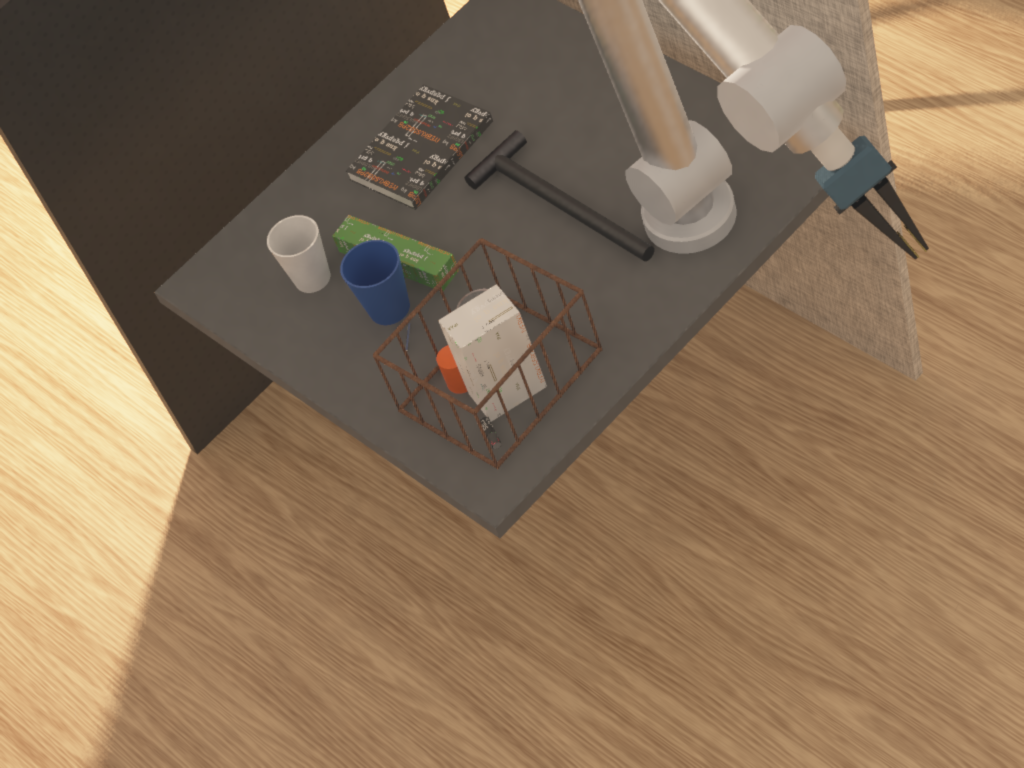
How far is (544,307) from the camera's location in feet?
10.611

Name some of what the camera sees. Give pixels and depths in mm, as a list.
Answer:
- box (410,251): 3358 mm
- battery (490,433): 3160 mm

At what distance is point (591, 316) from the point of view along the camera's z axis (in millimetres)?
3157

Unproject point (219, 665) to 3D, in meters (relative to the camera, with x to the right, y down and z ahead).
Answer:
(-0.488, 0.469, 3.797)

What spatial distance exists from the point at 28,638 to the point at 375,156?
3.554 feet

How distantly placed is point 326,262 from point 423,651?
71.2 centimetres

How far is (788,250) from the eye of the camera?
3.798 metres

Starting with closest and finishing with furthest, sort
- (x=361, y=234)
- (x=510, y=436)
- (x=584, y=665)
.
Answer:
(x=510, y=436) → (x=361, y=234) → (x=584, y=665)

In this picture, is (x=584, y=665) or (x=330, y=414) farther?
(x=584, y=665)

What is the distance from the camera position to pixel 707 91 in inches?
136.36

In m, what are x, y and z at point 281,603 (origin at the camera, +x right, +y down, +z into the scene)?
(-0.389, 0.370, 3.841)

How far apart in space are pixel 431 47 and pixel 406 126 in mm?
189

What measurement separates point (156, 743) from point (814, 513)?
1140 mm

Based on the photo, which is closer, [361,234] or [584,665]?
[361,234]

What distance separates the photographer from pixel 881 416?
3785 mm

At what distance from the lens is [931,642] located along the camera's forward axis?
138.56 inches

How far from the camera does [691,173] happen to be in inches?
125.73

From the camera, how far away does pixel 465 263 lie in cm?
337.2
